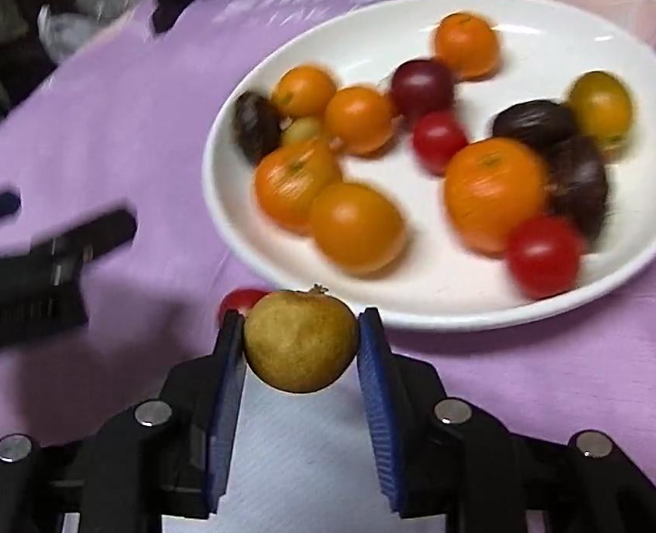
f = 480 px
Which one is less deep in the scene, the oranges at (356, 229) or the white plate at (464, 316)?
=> the white plate
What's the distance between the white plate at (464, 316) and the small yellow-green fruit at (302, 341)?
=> 6.1 centimetres
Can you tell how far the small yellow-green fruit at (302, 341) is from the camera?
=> 11.2 centimetres
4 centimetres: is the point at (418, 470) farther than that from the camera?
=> yes
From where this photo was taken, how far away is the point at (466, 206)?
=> 17.5 centimetres
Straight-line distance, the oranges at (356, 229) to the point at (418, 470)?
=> 11.5 centimetres
